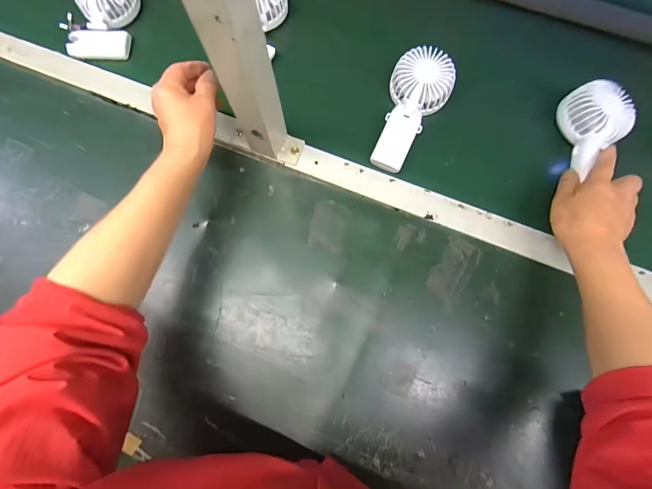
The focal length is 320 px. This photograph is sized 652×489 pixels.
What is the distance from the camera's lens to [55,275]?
27.4 cm

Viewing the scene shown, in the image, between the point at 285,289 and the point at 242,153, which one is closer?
the point at 285,289

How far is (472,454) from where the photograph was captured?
36.1 centimetres

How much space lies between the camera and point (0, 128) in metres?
0.479

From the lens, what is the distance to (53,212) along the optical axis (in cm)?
44.6

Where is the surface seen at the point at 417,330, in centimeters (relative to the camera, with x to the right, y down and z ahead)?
(11.2, 10.5, 39.6)

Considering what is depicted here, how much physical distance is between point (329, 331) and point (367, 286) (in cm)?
7.3

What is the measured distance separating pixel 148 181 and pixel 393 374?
347 millimetres

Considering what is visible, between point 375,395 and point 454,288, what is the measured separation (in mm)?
164

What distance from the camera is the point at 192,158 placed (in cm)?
34.7

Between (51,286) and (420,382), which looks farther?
(420,382)

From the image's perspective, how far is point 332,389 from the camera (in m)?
0.381

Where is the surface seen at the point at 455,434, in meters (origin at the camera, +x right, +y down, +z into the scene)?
(0.147, 0.217, 0.366)

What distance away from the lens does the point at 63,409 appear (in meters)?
0.197

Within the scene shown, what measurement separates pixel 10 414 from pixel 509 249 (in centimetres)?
48.7

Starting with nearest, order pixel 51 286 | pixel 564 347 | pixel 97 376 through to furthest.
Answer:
pixel 97 376 < pixel 51 286 < pixel 564 347

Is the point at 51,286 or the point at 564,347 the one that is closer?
the point at 51,286

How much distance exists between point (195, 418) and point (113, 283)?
192 mm

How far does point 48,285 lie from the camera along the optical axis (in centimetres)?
26.1

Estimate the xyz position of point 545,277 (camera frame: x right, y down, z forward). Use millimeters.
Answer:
(277, 41, 407)

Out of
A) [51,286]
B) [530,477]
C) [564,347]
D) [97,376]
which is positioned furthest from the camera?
[564,347]

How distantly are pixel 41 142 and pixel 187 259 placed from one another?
291 mm

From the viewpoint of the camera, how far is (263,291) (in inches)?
16.28
